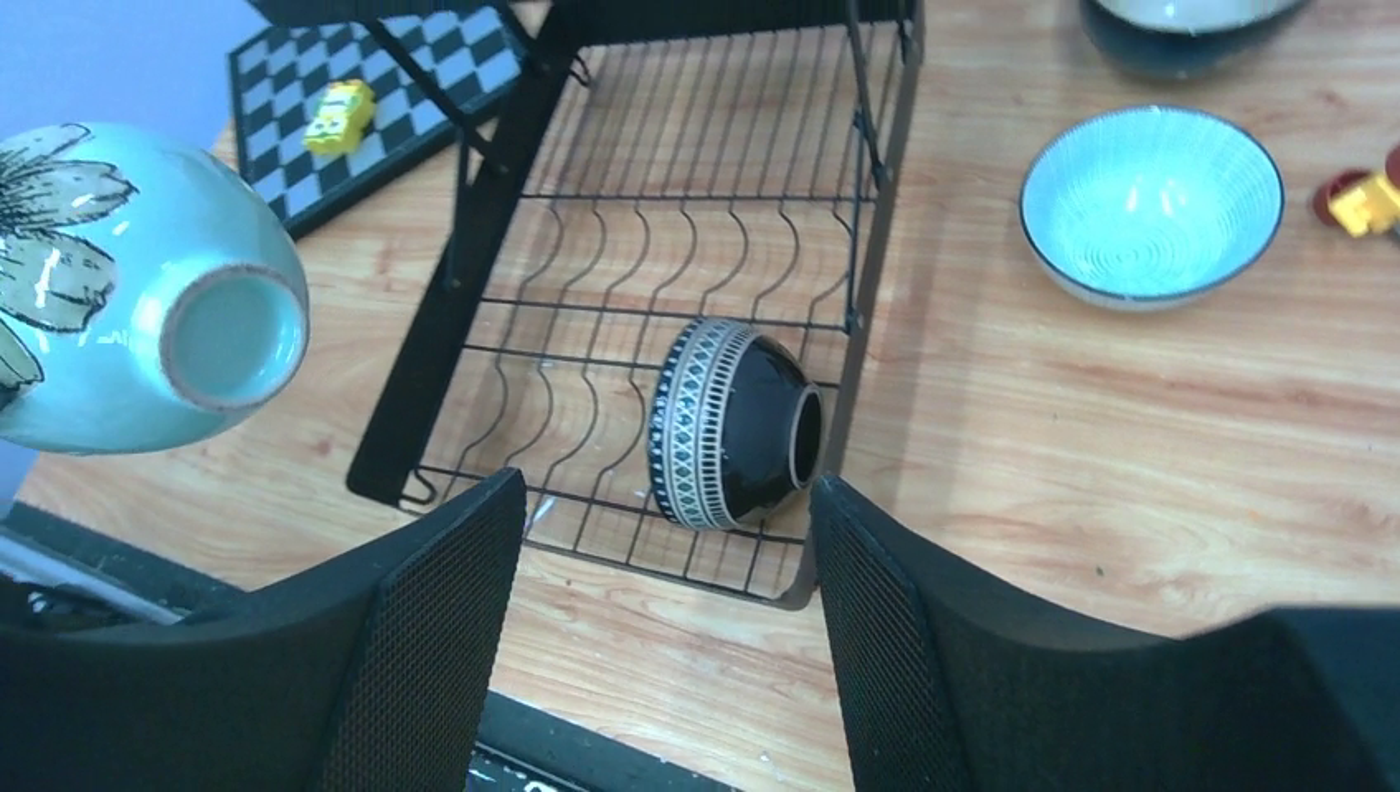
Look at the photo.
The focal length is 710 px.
For the dark patterned bowl @ column 727, row 424, the width is 8.6 cm.
distance from the pale teal flower-painted bowl @ column 139, row 314 to the dark patterned bowl @ column 727, row 424 is roughly 21.6 cm
For the pale teal flower-painted bowl @ column 139, row 314 versus the light blue bowl @ column 1153, row 202, closer to the camera is the pale teal flower-painted bowl.
The camera sees the dark patterned bowl @ column 727, row 424 at a depth of 32.1 cm.
